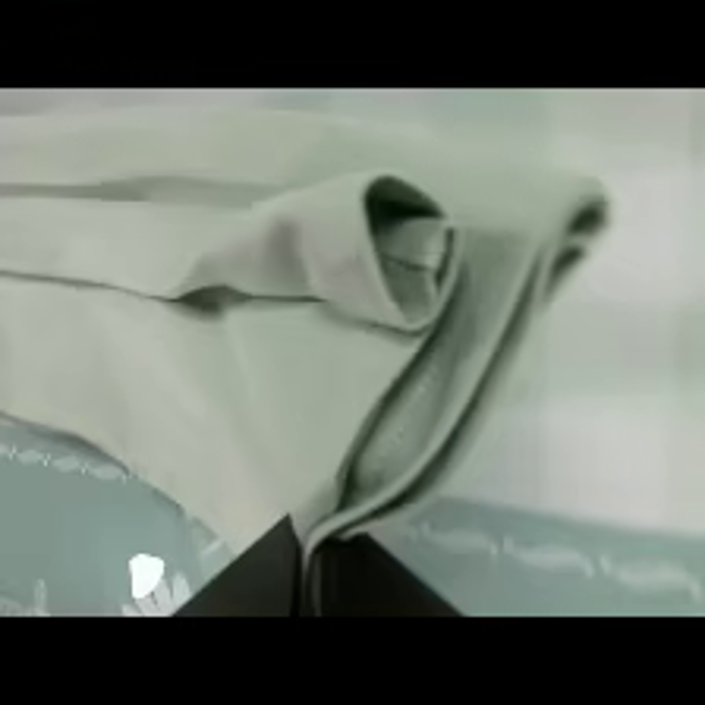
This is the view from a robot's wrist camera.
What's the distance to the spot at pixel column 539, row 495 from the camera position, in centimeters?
24.9

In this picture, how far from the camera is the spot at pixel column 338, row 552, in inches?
6.6

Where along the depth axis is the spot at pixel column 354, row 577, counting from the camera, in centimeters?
15.0

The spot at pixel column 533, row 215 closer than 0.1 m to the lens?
No

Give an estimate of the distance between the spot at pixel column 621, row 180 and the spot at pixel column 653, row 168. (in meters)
0.009

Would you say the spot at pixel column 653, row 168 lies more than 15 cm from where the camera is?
Yes

